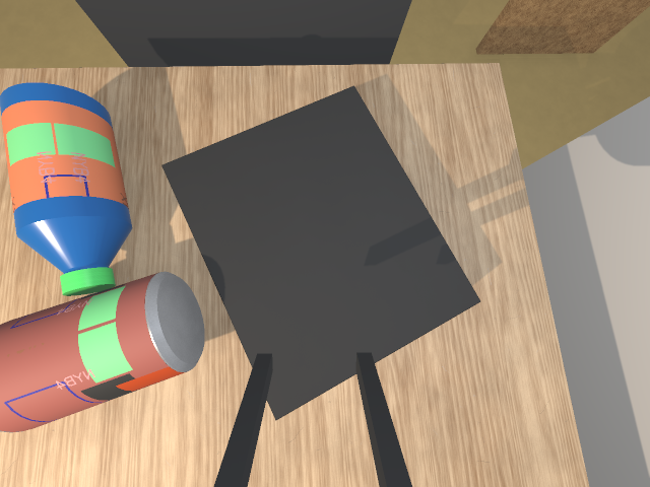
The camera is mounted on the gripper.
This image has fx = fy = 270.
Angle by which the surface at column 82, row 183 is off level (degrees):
45
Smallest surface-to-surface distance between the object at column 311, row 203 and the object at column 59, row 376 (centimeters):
2.5
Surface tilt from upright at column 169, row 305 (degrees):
0
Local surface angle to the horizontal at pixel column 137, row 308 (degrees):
19
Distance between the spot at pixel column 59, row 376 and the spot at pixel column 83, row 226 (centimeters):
9.6
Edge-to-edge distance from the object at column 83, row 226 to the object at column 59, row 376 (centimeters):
0.5
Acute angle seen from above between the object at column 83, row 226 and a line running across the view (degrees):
73
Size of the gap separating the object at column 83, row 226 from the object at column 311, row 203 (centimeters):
3.8
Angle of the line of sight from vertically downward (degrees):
11
